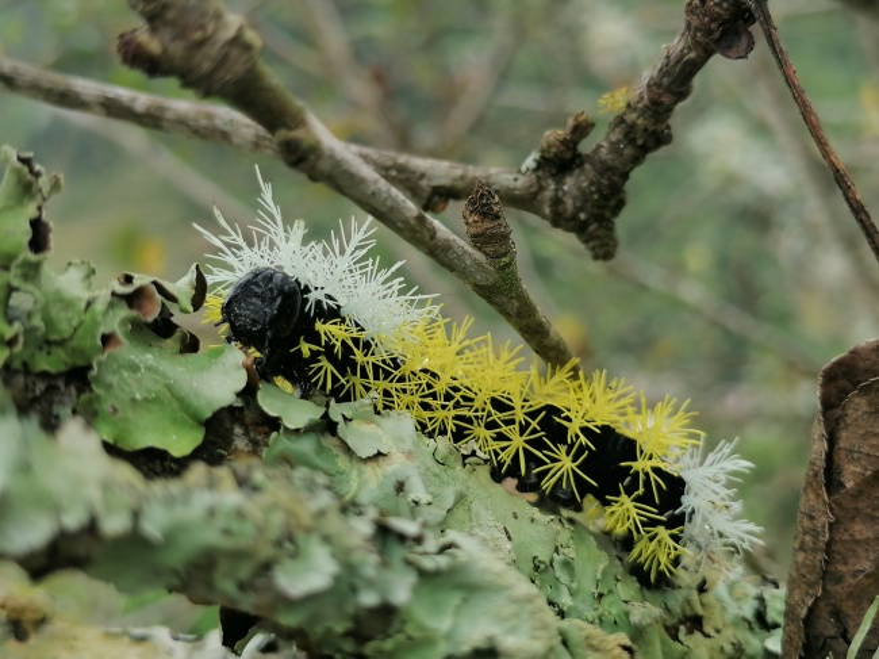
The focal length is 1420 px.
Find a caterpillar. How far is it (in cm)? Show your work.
Position in the image: (476, 389)
Edges: (196, 226), (756, 539)
Span in the image = sqrt((756 - 196)^2 + (539 - 226)^2) = 642 px
Physical span: about 5.5 cm
Depth = focal length * physical span / span in the image = 1420 * 5.5 / 642 = 12.2 cm
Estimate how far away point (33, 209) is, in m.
0.097
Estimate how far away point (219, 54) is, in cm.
9.7
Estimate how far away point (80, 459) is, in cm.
9.0
